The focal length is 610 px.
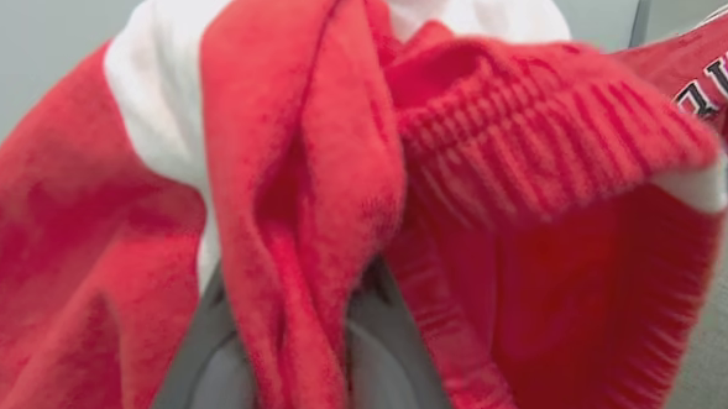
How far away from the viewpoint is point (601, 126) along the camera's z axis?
0.083 m

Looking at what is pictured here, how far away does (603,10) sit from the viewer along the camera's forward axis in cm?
125.4

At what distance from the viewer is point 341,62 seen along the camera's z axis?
3.37 inches

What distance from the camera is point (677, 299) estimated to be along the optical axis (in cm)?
10.9

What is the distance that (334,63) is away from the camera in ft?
0.281

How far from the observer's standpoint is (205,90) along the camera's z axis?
3.39 inches

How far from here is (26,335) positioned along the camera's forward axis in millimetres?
117

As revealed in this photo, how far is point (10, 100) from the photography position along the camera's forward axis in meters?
0.510

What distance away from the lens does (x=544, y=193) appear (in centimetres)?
8.6

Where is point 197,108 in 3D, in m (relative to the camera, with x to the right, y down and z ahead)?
(-0.025, -0.015, 0.090)
